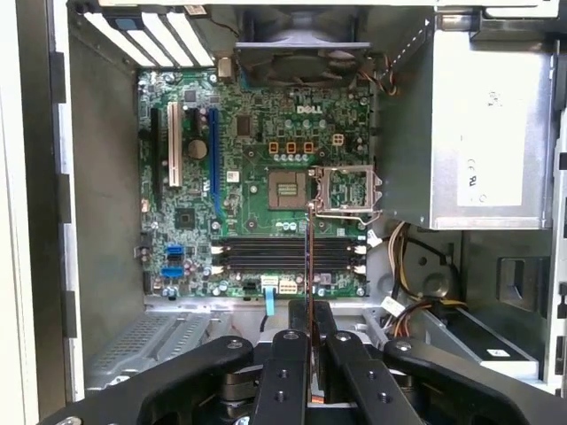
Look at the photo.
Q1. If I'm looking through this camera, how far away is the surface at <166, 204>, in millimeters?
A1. It's 378 mm away.

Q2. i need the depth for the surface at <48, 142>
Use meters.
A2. 0.216 m.

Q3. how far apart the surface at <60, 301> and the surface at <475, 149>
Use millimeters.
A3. Straight line: 290 mm.

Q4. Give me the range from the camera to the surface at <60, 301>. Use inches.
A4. Close to 8.9 in.

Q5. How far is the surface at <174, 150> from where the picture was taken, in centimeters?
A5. Maybe 36.1 cm.

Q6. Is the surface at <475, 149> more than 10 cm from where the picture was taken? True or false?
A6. True.

